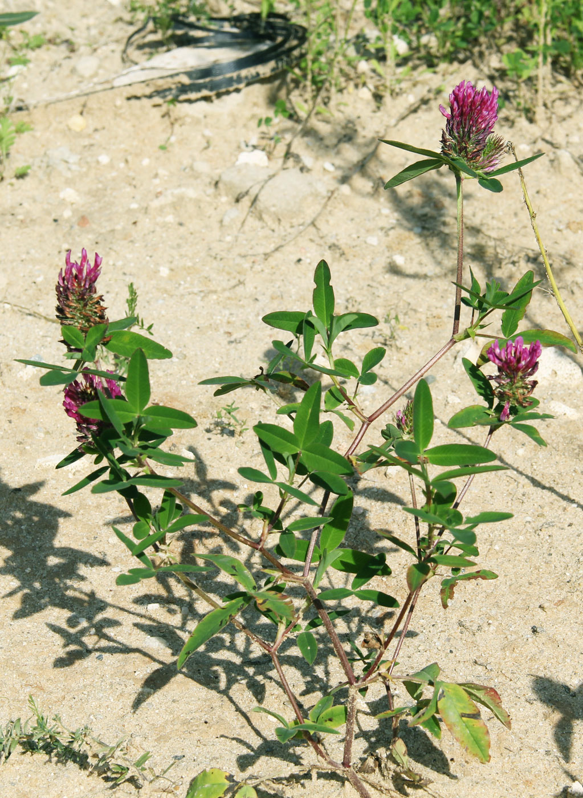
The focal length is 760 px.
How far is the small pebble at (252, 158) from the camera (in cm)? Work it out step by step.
Edges: (237, 158), (268, 160)
True size ≈ 17.9 cm
Size in pixels = √((268 - 237)² + (160 - 158)²) = 31 px
Depth = focal length × true size / size in pixels = 760 × 17.9 / 31 = 438.8 cm
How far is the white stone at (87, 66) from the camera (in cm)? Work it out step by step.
Edges: (74, 67), (98, 67)
True size ≈ 15.6 cm
Size in pixels = 98 - 74 = 24 px
Depth = focal length × true size / size in pixels = 760 × 15.6 / 24 = 494.0 cm
